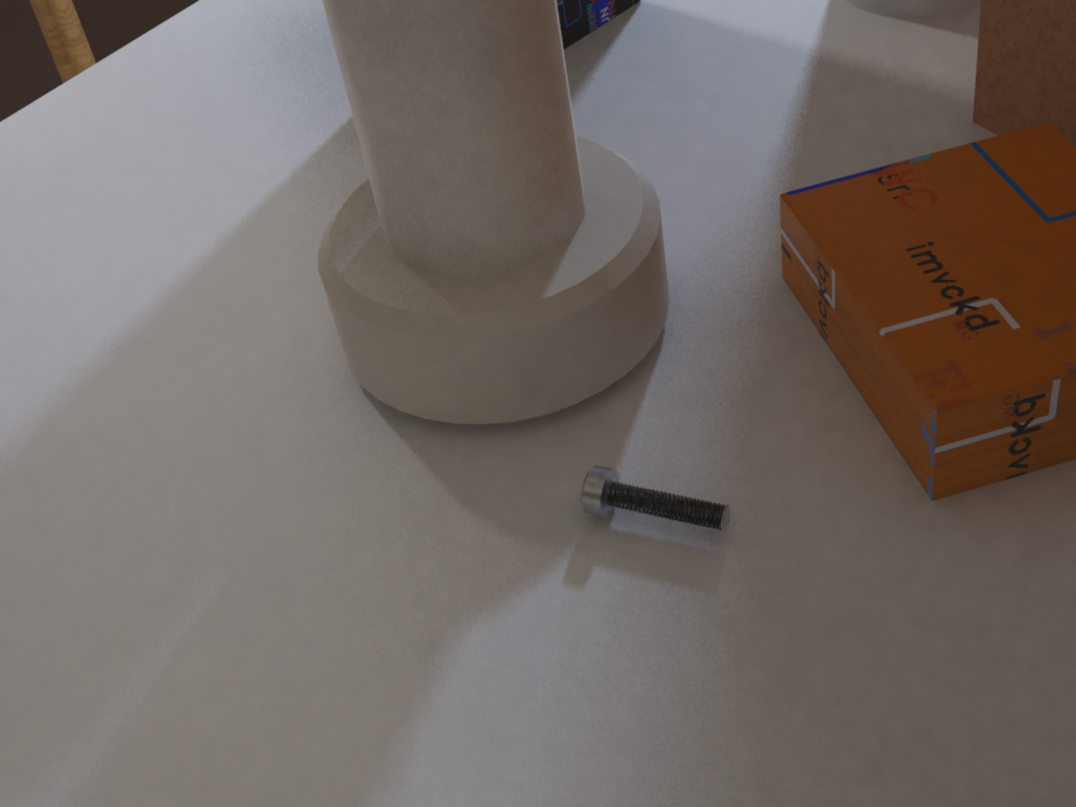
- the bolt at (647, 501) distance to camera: 31.4 centimeters
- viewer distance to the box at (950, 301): 31.8 centimeters
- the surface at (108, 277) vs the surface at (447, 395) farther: the surface at (108, 277)
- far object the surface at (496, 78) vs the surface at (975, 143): the surface at (975, 143)
